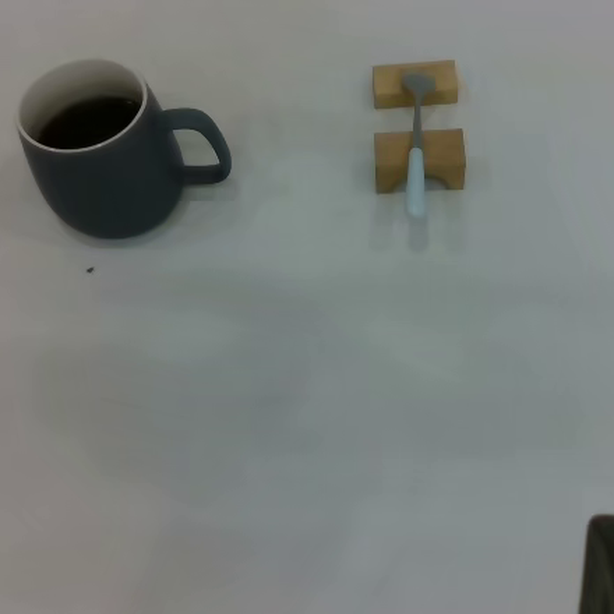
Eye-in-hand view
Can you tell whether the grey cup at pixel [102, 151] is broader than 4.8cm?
Yes

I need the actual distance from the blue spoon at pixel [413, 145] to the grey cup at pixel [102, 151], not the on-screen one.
About 19.9cm

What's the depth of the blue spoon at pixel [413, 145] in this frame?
About 56.9cm

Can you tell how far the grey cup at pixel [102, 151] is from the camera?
About 50.6cm

